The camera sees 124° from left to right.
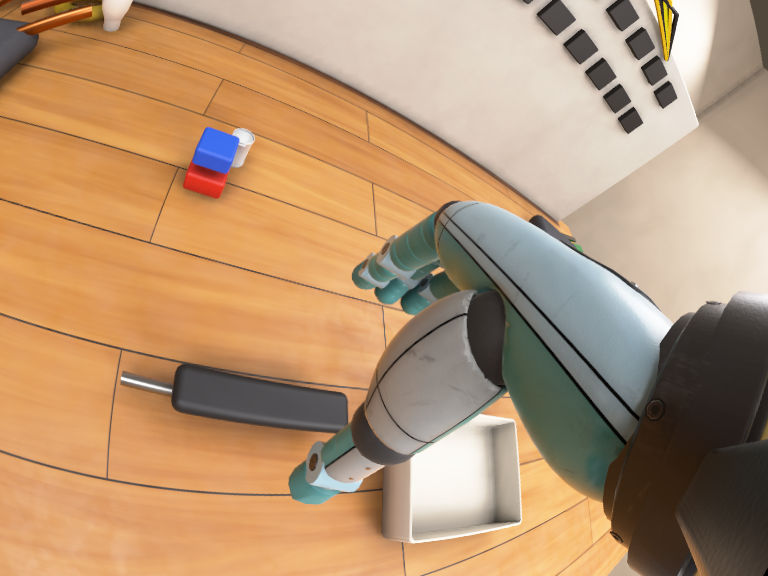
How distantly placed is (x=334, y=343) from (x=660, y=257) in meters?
2.170

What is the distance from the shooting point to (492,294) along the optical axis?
9.1cm

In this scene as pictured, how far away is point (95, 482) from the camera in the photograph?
209 millimetres

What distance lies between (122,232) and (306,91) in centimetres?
51.6

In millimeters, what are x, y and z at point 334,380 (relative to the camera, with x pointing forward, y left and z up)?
(420, 61, -113)

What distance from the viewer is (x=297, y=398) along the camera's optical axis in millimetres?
323

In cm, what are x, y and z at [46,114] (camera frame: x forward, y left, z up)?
(29.2, 47.6, 24.5)

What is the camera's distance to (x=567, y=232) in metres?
1.378

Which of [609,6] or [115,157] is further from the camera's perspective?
[609,6]

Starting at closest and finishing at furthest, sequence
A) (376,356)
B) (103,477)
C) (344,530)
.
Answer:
1. (103,477)
2. (344,530)
3. (376,356)

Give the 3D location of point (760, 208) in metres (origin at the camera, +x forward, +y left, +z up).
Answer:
(1.147, -2.137, 0.451)

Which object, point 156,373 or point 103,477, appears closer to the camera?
point 103,477

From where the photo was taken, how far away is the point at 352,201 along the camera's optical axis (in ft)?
1.943

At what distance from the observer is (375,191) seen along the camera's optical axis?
64.6 cm

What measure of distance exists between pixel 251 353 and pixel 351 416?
0.466 feet

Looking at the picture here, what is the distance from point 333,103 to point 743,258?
218.6cm

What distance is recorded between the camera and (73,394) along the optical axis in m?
0.231

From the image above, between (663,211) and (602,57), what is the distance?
1570 millimetres

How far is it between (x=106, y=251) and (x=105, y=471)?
9.09 inches

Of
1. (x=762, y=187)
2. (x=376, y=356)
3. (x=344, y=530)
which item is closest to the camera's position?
(x=344, y=530)

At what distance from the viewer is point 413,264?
177 mm

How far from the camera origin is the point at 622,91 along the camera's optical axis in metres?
0.750
